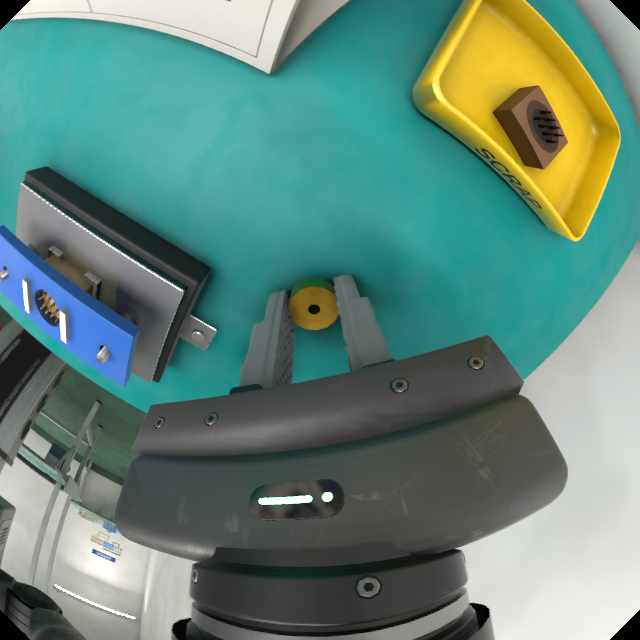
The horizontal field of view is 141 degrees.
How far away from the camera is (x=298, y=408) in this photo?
61mm

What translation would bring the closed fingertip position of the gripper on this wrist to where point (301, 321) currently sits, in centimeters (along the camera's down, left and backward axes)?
(1.4, 0.7, 0.6)

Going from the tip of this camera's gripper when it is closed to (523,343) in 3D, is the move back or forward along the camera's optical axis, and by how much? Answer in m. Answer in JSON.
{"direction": "forward", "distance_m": 0.038}

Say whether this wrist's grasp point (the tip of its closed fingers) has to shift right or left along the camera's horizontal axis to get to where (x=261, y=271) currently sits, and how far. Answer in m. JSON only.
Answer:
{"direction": "left", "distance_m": 0.030}

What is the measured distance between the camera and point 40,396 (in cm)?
33.9

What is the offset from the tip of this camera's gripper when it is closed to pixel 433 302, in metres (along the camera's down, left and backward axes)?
(0.001, -0.079, -0.010)

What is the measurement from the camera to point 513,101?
7.5 centimetres

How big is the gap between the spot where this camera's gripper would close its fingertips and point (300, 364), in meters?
0.06

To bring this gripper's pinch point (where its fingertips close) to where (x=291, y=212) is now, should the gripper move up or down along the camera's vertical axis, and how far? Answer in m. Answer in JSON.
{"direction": "up", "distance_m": 0.043}

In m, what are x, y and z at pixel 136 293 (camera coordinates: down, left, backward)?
(-0.014, 0.100, -0.117)

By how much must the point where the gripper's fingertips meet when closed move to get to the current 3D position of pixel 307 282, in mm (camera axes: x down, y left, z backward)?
(-7, 3, 13)

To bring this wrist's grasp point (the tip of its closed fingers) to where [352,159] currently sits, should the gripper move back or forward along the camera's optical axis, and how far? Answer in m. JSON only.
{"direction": "back", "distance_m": 0.039}

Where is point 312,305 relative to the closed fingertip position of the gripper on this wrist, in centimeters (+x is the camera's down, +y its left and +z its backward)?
(0.4, 0.1, 0.1)

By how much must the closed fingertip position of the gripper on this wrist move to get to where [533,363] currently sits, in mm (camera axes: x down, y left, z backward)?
(59, -230, -56)

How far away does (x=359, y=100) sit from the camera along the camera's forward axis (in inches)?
3.72

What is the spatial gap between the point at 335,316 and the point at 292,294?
27 millimetres

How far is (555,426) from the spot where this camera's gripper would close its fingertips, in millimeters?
362

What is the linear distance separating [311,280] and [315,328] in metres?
0.03

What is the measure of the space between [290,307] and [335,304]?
0.02m

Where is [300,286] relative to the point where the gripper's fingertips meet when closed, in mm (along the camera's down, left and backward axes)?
(-5, 7, 14)
